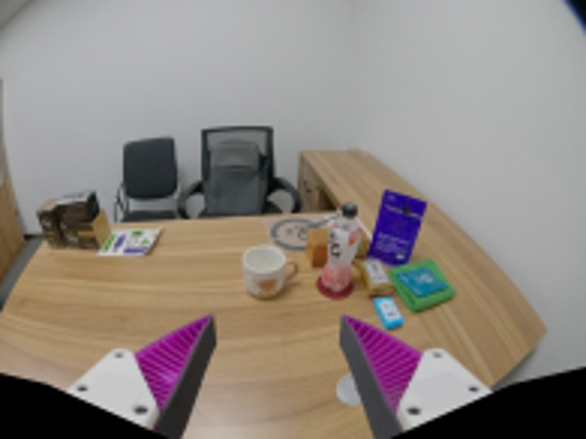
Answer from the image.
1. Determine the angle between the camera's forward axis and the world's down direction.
about 59°
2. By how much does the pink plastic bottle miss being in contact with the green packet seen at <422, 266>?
about 11.8 centimeters
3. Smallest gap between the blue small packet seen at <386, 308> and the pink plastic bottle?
about 6.3 centimeters
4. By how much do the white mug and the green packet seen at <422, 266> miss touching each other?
about 22.9 centimeters
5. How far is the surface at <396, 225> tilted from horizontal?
about 79°
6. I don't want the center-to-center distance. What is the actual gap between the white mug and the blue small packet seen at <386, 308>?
about 19.7 centimeters
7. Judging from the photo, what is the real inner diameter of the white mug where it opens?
about 8.2 centimeters
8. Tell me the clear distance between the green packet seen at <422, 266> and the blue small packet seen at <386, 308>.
about 3.9 centimeters
